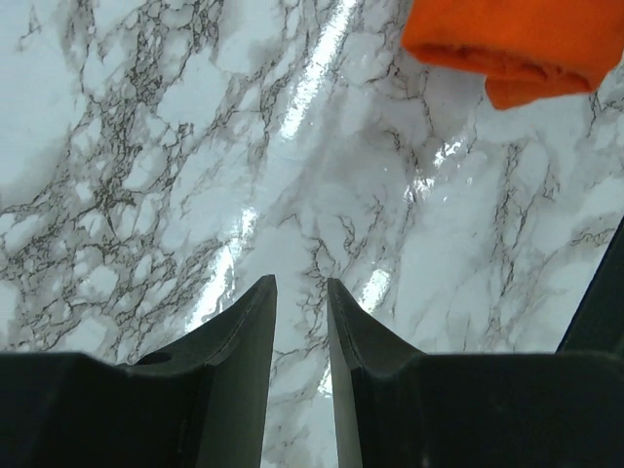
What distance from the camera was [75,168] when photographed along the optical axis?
11.12 inches

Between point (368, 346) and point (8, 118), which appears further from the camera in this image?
point (8, 118)

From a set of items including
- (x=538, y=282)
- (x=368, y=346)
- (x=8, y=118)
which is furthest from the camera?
(x=538, y=282)

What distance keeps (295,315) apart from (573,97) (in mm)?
290

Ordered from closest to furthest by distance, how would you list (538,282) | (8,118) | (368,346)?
(368,346)
(8,118)
(538,282)

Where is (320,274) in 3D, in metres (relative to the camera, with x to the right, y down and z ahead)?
(0.004, 0.028, 0.301)

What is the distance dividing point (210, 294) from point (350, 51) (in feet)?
0.716

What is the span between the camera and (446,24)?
7.50 inches

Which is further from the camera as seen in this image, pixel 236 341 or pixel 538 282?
pixel 538 282

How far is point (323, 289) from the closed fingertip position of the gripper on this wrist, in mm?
155

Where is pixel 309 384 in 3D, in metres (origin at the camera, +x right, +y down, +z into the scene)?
(-0.004, 0.117, 0.304)

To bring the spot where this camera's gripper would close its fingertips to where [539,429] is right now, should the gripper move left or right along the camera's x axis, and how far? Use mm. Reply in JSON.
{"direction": "right", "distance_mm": 24}

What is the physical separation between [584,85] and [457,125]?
0.118m

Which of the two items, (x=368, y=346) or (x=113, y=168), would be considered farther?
(x=113, y=168)

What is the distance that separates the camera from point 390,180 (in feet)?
0.992

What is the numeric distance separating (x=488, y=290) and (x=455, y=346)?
0.054 m

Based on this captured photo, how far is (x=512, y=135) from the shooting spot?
309 mm

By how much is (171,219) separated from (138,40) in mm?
136

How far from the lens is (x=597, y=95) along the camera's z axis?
314 millimetres

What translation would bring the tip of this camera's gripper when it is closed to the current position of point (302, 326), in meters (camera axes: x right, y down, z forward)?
(-0.003, 0.050, 0.153)

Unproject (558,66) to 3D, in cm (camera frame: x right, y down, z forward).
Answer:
(11.6, -8.2, 17.9)

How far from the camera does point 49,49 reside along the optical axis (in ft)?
0.910

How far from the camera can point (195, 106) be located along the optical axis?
28.8 centimetres

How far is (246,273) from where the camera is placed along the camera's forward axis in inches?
11.67

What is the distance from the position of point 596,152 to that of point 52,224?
438mm

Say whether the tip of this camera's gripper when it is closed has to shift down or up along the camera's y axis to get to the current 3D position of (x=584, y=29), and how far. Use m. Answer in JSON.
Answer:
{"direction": "up", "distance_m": 0.112}

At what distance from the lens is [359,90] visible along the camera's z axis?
0.975 ft
